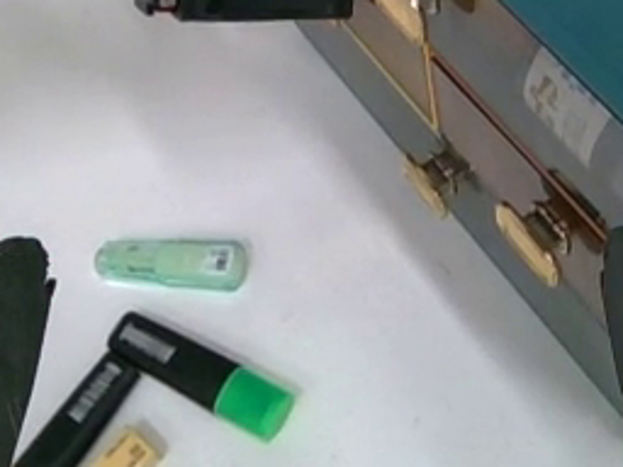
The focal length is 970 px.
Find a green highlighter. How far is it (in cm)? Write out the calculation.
Pixel: (210, 266)
Endpoints: (95, 259), (246, 267)
Size in pixels = sqrt((246 - 95)^2 + (267 - 259)^2) = 151 px
Actual size ≈ 8.7 cm
Distance = focal length * actual size / size in pixels = 970 * 8.7 / 151 = 55.9 cm
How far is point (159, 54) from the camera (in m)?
0.615
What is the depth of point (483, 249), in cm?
51.0
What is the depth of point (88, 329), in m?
0.521
